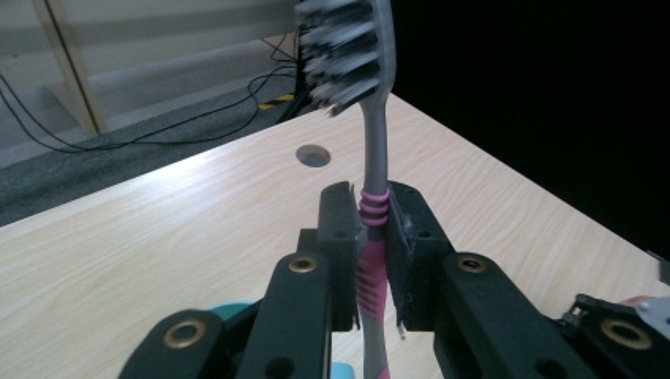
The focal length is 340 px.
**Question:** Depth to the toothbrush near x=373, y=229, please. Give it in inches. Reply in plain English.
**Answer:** That's 4.1 inches.

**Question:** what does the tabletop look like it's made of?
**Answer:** light wood or wood laminate

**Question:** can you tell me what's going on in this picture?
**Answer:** a dark gripper is holding a gray and pink toothbrush upright over a light wood-look table, with black cables on the floor behind it.

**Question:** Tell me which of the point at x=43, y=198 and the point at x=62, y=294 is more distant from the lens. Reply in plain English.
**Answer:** The point at x=43, y=198 is more distant.

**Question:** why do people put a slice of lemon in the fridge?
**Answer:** it can help freshen the air inside and cut down on bad smells.

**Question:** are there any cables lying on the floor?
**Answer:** yes, there are some dark cables running across the floor.

